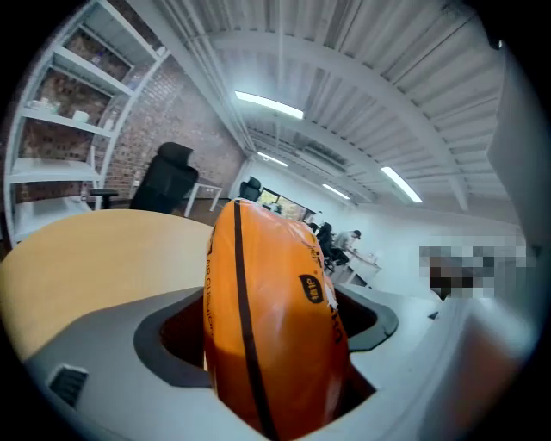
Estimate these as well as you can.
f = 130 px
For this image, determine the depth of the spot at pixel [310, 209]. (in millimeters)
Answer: 4937 millimeters
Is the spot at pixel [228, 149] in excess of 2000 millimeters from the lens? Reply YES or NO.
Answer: YES
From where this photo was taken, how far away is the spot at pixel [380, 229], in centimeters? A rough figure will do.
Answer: 333 centimeters
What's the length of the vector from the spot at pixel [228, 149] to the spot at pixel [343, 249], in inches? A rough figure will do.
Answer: 170 inches
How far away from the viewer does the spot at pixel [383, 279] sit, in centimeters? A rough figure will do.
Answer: 257 centimeters
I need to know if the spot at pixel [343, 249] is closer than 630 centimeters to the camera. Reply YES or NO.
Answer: YES
